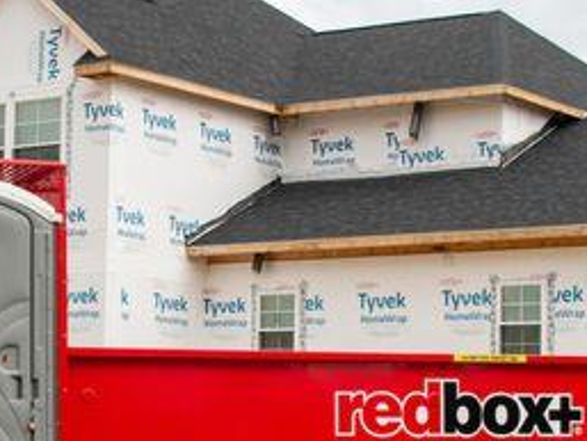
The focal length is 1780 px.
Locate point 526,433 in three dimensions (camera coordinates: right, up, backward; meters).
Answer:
(1.90, -1.73, -14.56)

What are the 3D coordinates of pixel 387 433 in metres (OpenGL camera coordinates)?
(0.75, -1.69, -14.18)

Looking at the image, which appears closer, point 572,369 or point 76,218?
point 572,369

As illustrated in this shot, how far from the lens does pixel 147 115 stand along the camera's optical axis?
29709 mm

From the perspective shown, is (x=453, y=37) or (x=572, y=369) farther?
(x=453, y=37)

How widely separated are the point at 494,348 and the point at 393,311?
6.15 ft

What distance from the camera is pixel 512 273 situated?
28.0m

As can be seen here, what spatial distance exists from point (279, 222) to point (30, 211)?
17098 millimetres

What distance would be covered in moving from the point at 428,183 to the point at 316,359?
1639cm

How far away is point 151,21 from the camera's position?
31.7 meters

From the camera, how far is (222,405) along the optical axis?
45.1ft

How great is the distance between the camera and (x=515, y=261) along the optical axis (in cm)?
2804

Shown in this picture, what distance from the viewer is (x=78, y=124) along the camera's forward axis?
1156 inches

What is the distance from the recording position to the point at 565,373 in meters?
14.7

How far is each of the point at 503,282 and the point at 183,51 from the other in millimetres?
7187

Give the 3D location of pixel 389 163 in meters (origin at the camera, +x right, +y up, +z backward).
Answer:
(1.67, 0.99, -31.39)

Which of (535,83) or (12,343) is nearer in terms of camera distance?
(12,343)

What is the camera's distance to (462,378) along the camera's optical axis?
47.4 ft

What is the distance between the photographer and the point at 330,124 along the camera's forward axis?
32.2 meters

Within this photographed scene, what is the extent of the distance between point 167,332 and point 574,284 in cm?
689

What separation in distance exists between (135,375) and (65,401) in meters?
0.64
